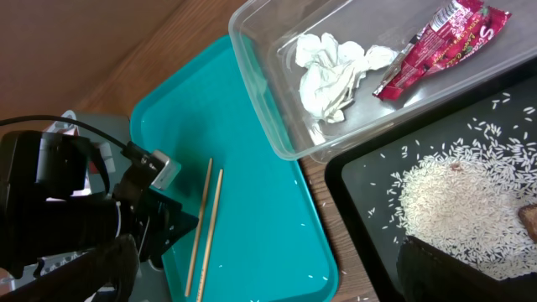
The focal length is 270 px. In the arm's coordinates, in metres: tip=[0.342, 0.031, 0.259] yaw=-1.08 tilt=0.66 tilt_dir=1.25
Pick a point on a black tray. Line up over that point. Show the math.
Black tray: pixel (437, 126)
Where the gripper would land: (369, 185)
Offset right in the image: about 0.071 m
Offset up in the image: about 0.069 m
Image right, in the arm's axes = (cos(yaw), sin(yaw)) = (cos(-1.08), sin(-1.08)) = (0.471, -0.882)
Image up, in the arm's axes = (-sin(yaw), cos(yaw)) = (0.882, 0.471)
Move = offset right * image right + offset up * image up = 0.071 * (0.471, -0.882) + 0.069 * (0.882, 0.471) = (0.094, -0.030) m
Target = tip + move = (0.342, 0.031) + (0.094, -0.030) = (0.436, 0.001) m
Distance to move = sqrt(0.094^2 + (-0.030)^2) = 0.099 m
Lined up to begin with (within 0.02 m)? 0.099 >= 0.02, so no
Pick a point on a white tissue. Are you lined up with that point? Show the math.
White tissue: pixel (338, 63)
Where the gripper would land: (369, 185)
Offset right in the image: about -0.033 m
Offset up in the image: about 0.150 m
Image right, in the arm's axes = (cos(yaw), sin(yaw)) = (cos(-1.08), sin(-1.08)) = (0.471, -0.882)
Image up, in the arm's axes = (-sin(yaw), cos(yaw)) = (0.882, 0.471)
Move = offset right * image right + offset up * image up = -0.033 * (0.471, -0.882) + 0.150 * (0.882, 0.471) = (0.117, 0.100) m
Target = tip + move = (0.342, 0.031) + (0.117, 0.100) = (0.459, 0.131) m
Distance to move = sqrt(0.117^2 + 0.100^2) = 0.154 m
Lined up (within 0.02 m)? 0.154 >= 0.02, so no
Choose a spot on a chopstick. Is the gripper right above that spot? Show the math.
Chopstick: pixel (207, 177)
Where the gripper would land: (369, 185)
Offset right in the image: about -0.249 m
Offset up in the image: about 0.001 m
Image right, in the arm's axes = (cos(yaw), sin(yaw)) = (cos(-1.08), sin(-1.08)) = (0.471, -0.882)
Image up, in the arm's axes = (-sin(yaw), cos(yaw)) = (0.882, 0.471)
Move = offset right * image right + offset up * image up = -0.249 * (0.471, -0.882) + 0.001 * (0.882, 0.471) = (-0.116, 0.220) m
Target = tip + move = (0.342, 0.031) + (-0.116, 0.220) = (0.226, 0.251) m
Distance to move = sqrt((-0.116)^2 + 0.220^2) = 0.249 m
Lined up (within 0.02 m)? 0.249 >= 0.02, so no
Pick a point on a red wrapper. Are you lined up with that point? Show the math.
Red wrapper: pixel (466, 22)
Where the gripper would land: (369, 185)
Offset right in the image: about 0.096 m
Offset up in the image: about 0.172 m
Image right, in the arm's axes = (cos(yaw), sin(yaw)) = (cos(-1.08), sin(-1.08)) = (0.471, -0.882)
Image up, in the arm's axes = (-sin(yaw), cos(yaw)) = (0.882, 0.471)
Move = offset right * image right + offset up * image up = 0.096 * (0.471, -0.882) + 0.172 * (0.882, 0.471) = (0.197, -0.004) m
Target = tip + move = (0.342, 0.031) + (0.197, -0.004) = (0.539, 0.027) m
Distance to move = sqrt(0.197^2 + (-0.004)^2) = 0.197 m
Lined up (within 0.02 m)? 0.197 >= 0.02, so no
